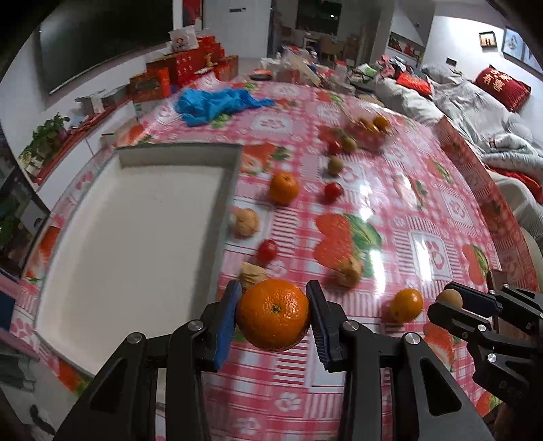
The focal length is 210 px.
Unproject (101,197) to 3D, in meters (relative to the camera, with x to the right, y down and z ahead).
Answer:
(-0.252, -0.051, 0.228)

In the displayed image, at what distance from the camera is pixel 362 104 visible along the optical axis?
51.0 cm

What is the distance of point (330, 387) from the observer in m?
0.137

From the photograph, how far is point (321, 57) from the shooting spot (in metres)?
3.249

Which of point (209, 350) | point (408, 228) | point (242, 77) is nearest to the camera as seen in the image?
point (209, 350)

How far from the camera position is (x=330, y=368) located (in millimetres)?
65

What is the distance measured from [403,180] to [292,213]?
223 mm

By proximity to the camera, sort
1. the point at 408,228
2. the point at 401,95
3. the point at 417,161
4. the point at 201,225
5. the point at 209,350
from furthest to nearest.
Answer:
the point at 401,95 → the point at 417,161 → the point at 408,228 → the point at 201,225 → the point at 209,350

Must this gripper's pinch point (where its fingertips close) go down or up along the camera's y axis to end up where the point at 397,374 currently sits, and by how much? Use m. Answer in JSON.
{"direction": "down", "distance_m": 0.019}

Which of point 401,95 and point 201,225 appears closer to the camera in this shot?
point 201,225

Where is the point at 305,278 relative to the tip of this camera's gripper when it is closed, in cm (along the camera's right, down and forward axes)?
(3.1, 0.9, 6.5)

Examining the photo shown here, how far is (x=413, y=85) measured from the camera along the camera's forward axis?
1.431 m

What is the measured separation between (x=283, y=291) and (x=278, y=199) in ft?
0.506

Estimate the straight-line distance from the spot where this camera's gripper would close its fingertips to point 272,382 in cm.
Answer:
8.8

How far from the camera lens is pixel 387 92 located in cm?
162.3

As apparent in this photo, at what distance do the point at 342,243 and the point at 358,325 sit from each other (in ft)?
0.509

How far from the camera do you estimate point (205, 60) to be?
1.766 metres

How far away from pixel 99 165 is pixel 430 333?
48.7cm

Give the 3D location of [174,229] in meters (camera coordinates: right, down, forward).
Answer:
(-0.108, -0.003, 0.212)

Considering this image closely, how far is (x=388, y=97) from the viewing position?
161.3 centimetres

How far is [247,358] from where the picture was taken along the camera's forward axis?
15.0 centimetres

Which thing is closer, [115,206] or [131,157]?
[115,206]

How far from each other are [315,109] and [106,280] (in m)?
0.524

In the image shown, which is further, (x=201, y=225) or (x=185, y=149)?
(x=185, y=149)

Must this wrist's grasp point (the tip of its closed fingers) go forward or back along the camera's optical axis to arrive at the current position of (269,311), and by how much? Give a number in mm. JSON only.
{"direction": "back", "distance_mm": 41}

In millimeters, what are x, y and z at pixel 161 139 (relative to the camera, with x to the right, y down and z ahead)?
(-208, -172, 323)

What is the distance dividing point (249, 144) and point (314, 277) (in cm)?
23.6
